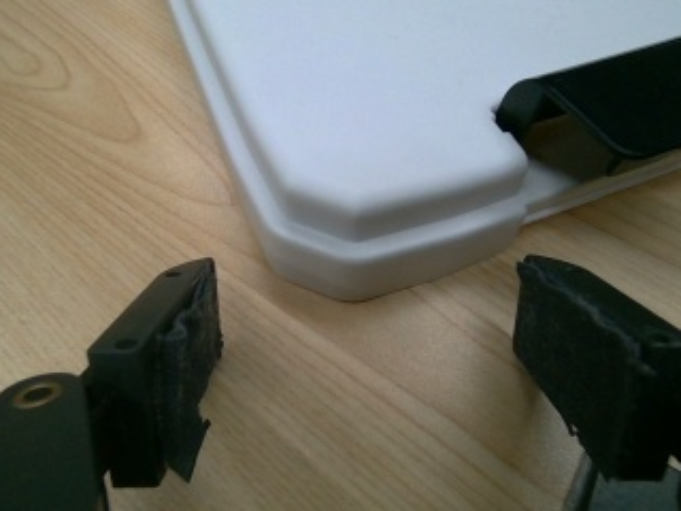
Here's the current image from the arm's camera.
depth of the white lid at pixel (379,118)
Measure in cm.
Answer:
~10.4 cm
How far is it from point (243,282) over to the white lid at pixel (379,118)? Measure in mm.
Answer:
~51 mm
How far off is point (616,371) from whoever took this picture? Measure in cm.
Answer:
~6.6 cm
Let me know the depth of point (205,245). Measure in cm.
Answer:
~11.9 cm
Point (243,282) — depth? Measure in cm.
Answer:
~11.5 cm
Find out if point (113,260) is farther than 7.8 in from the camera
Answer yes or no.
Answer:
no
